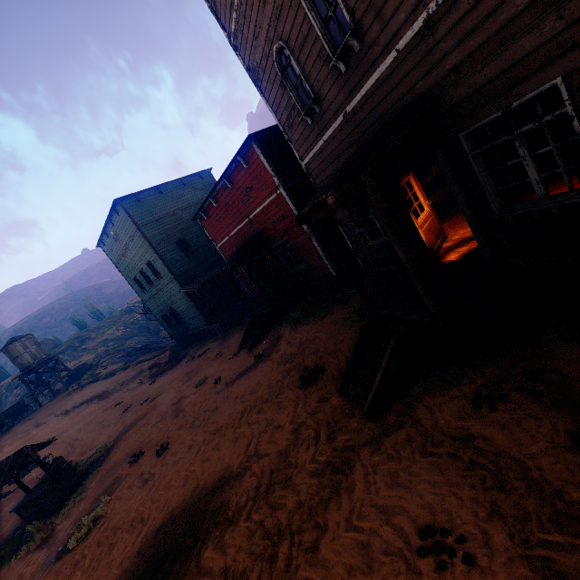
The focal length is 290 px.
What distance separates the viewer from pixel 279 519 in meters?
4.50

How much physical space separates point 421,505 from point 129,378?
25179mm

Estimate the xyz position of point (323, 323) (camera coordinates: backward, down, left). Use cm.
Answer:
(-984, 115, -115)

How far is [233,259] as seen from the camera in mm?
13062

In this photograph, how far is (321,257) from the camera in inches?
464

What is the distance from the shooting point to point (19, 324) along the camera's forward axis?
6825 centimetres

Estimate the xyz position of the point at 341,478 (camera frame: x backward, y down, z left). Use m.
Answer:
(-4.48, 2.92, -0.79)

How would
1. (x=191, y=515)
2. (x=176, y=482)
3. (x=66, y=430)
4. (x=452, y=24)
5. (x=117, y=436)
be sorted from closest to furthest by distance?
(x=452, y=24) → (x=191, y=515) → (x=176, y=482) → (x=117, y=436) → (x=66, y=430)

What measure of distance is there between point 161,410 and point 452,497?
12.4m

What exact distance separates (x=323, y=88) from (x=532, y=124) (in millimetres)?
4423

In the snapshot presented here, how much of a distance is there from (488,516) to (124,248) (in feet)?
81.1

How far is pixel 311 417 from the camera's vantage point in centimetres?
626

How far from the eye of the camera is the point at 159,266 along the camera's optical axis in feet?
67.0

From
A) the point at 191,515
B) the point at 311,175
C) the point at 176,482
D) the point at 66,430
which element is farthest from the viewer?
the point at 66,430

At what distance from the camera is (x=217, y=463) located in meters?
6.80

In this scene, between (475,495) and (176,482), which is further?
(176,482)

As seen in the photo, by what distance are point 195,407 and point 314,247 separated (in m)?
7.60

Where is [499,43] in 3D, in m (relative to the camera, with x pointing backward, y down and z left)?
(-3.60, -3.07, -2.60)

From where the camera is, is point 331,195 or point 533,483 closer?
point 533,483

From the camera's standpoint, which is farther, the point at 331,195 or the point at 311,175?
the point at 311,175

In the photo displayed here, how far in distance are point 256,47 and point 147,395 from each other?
17.7 metres

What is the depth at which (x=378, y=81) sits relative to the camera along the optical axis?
5.32m

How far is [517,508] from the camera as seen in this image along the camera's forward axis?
2.97 metres
